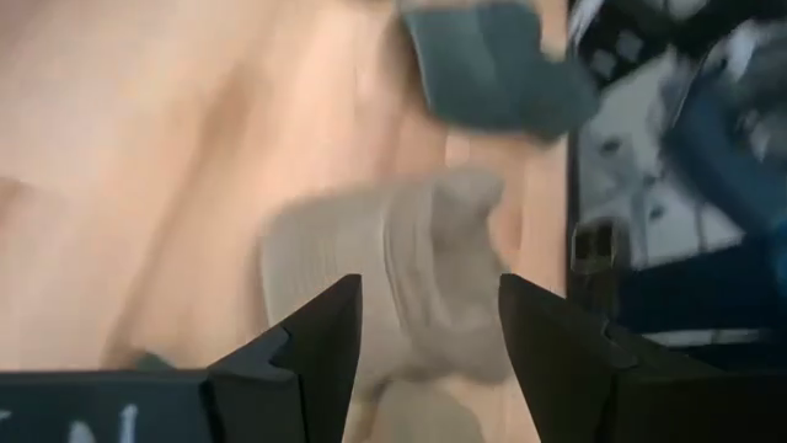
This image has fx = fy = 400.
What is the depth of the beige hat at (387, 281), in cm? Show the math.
Actual size ~ 12.5 cm
Endpoints: (376, 188), (399, 377)
Size in the image = sqrt((399 - 376)**2 + (377 - 188)**2) = 190 px
Distance = focal length * actual size / size in the image = 400 * 12.5 / 190 = 26.3 cm
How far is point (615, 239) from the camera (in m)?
0.351
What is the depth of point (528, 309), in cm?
8.5
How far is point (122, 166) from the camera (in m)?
0.242
